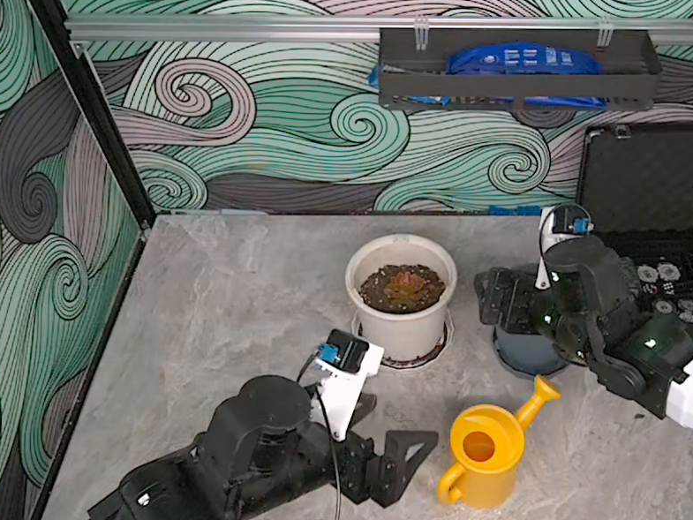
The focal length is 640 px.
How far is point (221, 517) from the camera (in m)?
0.489
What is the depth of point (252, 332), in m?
1.064
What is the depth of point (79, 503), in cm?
87.7
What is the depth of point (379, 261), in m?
1.023
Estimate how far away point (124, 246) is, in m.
1.202
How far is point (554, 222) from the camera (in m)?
0.693
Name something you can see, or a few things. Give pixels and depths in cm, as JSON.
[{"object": "red-green succulent in white pot", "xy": [395, 288], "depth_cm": 97.9}]
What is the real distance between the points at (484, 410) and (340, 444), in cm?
31.2
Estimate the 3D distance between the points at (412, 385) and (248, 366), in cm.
26.4
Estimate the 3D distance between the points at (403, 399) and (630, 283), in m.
0.427
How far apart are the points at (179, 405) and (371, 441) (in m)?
0.527
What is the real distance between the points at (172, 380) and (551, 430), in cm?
58.8
